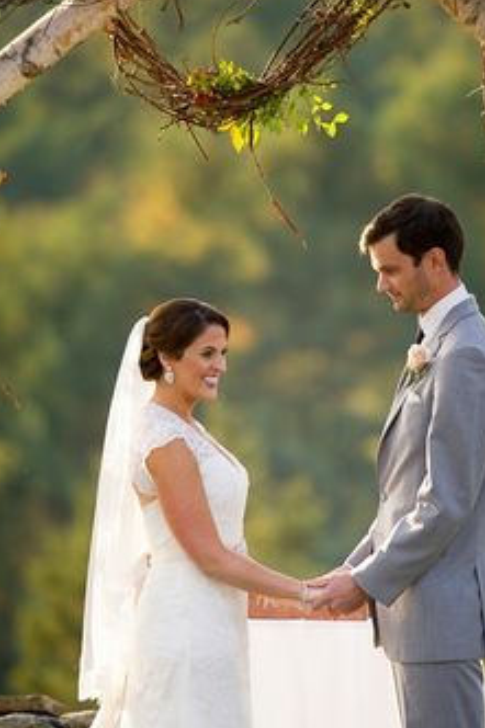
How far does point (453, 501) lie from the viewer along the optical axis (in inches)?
431

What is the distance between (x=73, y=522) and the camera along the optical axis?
186ft

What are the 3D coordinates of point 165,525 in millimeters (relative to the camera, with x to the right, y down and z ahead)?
(-201, 422, 11581)

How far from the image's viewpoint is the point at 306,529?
54.9 m

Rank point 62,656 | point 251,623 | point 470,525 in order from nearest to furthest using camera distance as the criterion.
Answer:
point 470,525 < point 251,623 < point 62,656

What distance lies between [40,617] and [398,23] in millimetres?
12962

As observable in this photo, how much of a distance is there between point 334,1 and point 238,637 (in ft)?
7.20

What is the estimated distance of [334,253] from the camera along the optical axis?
5986cm

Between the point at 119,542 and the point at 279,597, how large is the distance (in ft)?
1.80

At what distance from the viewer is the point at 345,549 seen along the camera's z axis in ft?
185

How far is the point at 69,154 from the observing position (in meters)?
62.5

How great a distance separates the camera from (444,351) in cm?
1118

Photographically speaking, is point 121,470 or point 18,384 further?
point 18,384

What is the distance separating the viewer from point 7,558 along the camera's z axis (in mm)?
56718

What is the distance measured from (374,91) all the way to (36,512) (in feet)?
29.7

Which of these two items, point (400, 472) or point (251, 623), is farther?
point (251, 623)

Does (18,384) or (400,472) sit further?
(18,384)

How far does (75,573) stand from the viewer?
175ft

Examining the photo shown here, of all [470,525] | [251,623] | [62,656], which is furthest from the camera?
[62,656]

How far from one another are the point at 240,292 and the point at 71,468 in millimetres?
4399

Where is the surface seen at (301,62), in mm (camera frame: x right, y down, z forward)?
(170, -864, 12684)

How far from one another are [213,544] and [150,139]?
5175cm

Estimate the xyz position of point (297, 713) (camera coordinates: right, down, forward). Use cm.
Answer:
(19, 121, 1530)
